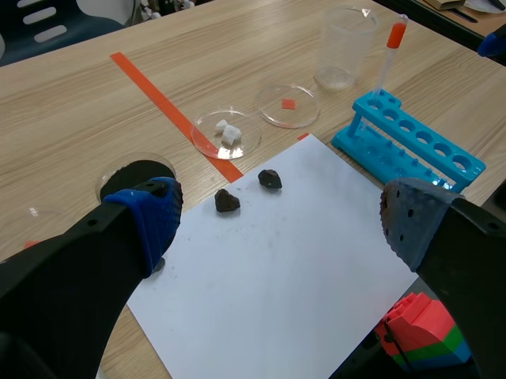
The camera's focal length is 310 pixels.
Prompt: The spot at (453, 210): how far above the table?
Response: approx. 9.0 in

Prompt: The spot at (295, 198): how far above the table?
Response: approx. 0.0 in

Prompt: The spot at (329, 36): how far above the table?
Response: approx. 3.0 in

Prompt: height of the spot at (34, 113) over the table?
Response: approx. 0.0 in

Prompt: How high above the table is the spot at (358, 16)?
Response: approx. 3.3 in

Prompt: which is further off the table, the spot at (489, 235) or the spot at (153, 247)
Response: the spot at (489, 235)

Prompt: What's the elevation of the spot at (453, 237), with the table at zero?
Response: approx. 8.8 in

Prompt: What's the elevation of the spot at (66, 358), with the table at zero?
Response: approx. 8.5 in

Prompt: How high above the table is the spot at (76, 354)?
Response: approx. 8.4 in

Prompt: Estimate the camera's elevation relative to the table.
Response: approx. 11.7 in

